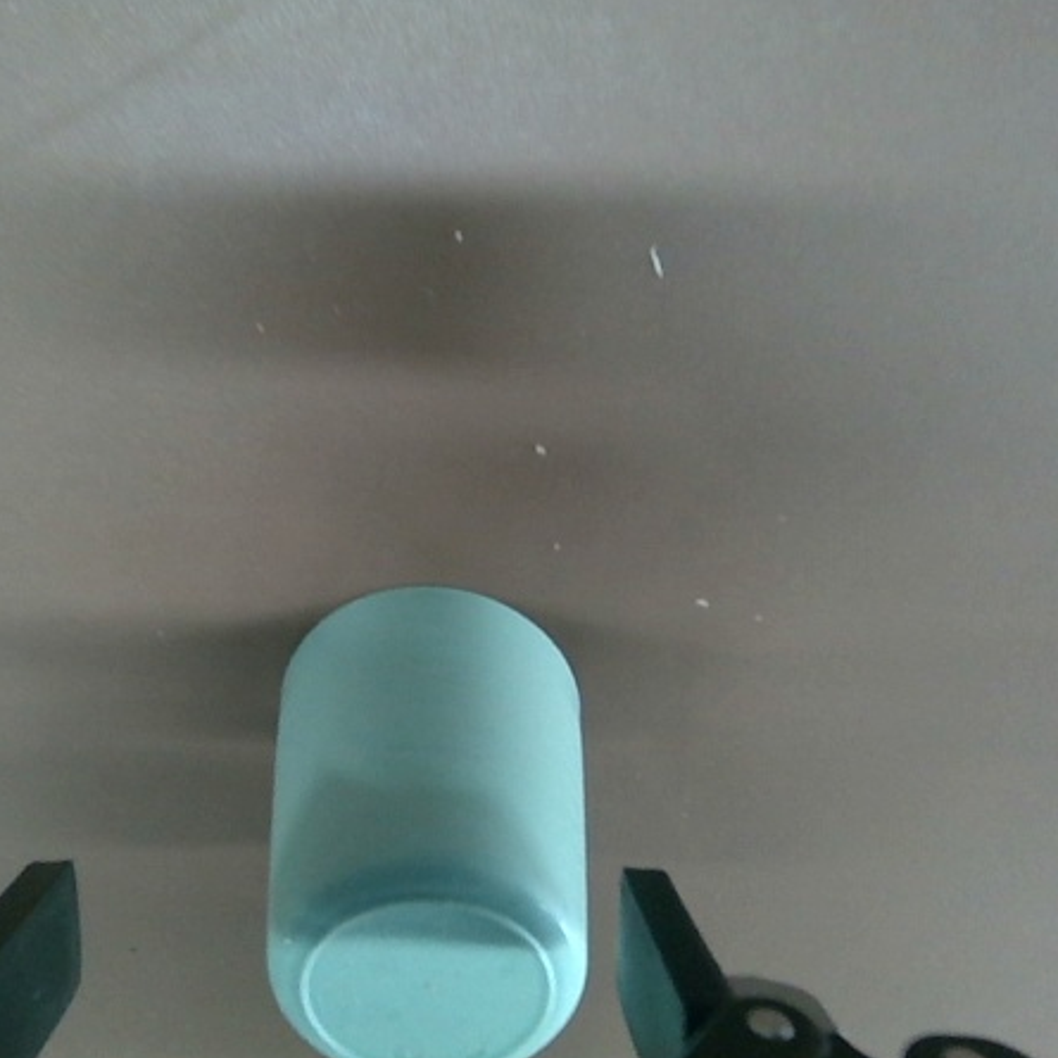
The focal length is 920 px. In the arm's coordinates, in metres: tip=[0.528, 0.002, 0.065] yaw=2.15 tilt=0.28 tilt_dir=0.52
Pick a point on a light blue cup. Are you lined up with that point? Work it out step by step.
Light blue cup: at (426, 937)
Spot straight below the gripper: (359, 890)
Error right in the picture ≈ 0.012 m
Error up in the picture ≈ 0.004 m
Picture right, in the arm's axes = (cos(yaw), sin(yaw)) = (cos(2.15), sin(2.15)) = (-0.547, 0.837)
Picture up, in the arm's axes = (-sin(yaw), cos(yaw)) = (-0.837, -0.547)
Move = error right * picture right + error up * picture up = 0.012 * (-0.547, 0.837) + 0.004 * (-0.837, -0.547) = (-0.010, 0.008) m
New position = tip + move = (0.528, 0.002) + (-0.010, 0.008) = (0.518, 0.010) m
Length of the move = sqrt((-0.010)^2 + 0.008^2) = 0.013 m
Lined up (within 0.02 m)? 0.013 < 0.02, so yes
